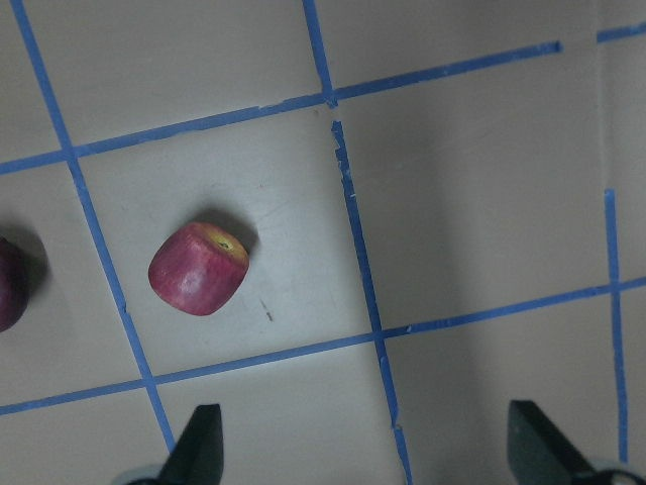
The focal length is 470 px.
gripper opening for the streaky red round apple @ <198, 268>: 73 mm
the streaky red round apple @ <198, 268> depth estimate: 395 mm
